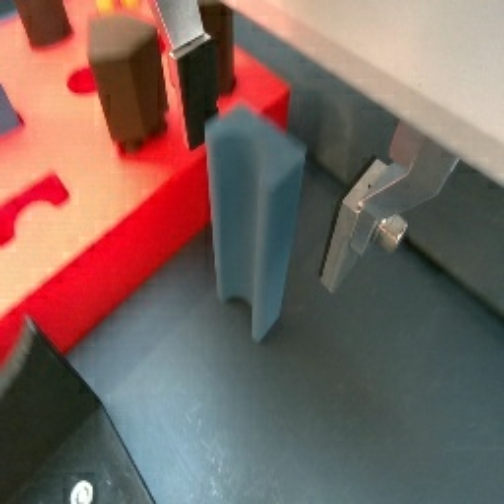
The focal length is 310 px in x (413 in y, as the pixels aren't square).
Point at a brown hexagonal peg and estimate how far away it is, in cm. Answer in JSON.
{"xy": [123, 50], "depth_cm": 15.8}
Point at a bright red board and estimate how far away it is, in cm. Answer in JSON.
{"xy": [69, 264], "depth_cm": 16.0}
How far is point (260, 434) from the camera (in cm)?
16.8
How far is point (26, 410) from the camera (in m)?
0.13
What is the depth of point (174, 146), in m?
0.20
